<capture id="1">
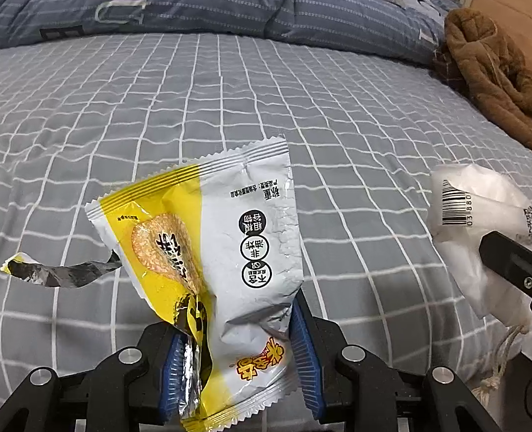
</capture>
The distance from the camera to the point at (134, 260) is 10.2 cm.
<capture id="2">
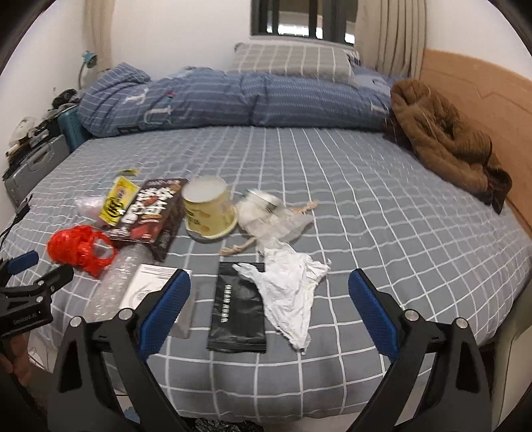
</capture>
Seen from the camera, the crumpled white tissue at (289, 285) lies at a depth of 21.4 cm.
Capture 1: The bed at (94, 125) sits 32.5 cm from the camera.
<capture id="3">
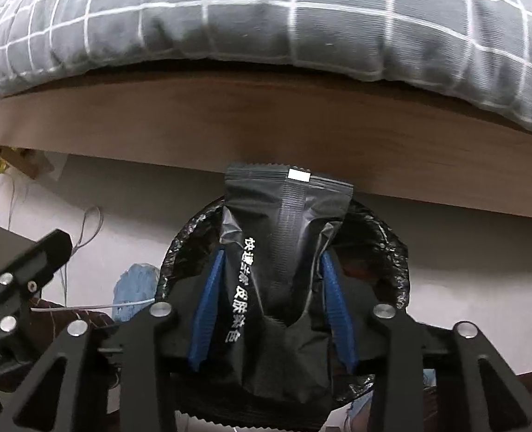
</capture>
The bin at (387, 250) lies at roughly 29.3 cm from the camera.
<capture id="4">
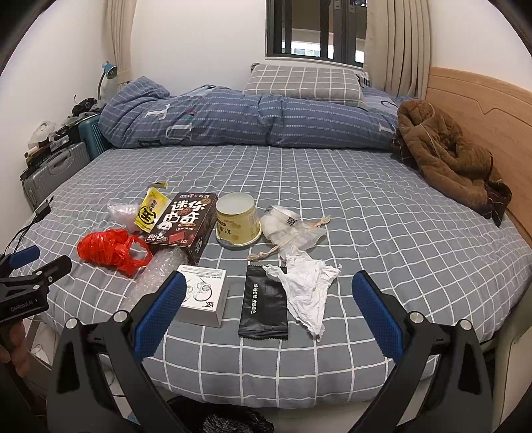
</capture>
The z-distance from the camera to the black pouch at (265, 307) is 24.8 cm.
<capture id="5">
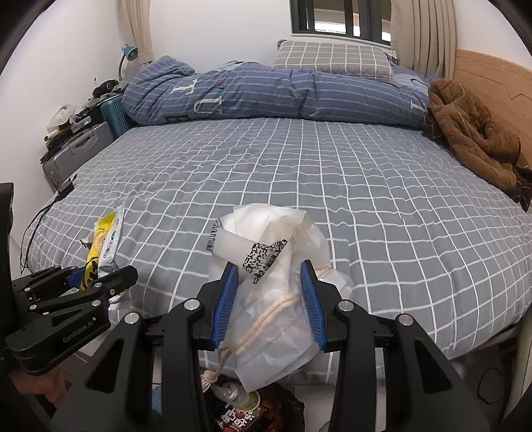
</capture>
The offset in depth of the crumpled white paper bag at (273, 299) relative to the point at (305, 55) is -70.2 cm.
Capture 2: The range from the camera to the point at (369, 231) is 32.1 cm.
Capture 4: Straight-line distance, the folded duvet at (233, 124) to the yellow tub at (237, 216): 60.7 cm.
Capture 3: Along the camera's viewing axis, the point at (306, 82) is 18.0 cm out.
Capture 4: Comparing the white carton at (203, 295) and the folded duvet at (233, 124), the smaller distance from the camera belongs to the white carton.
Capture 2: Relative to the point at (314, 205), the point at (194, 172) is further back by 9.9 cm.
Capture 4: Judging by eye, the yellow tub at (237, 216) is 31.8 cm from the camera.
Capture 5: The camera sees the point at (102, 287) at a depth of 10.6 cm.
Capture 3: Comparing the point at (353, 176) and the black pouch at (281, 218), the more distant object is the point at (353, 176).
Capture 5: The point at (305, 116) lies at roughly 77.8 cm from the camera.
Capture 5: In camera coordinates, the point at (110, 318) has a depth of 20.4 cm.
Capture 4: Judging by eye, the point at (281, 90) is 86.2 cm from the camera.
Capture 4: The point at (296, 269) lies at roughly 29.0 cm from the camera.
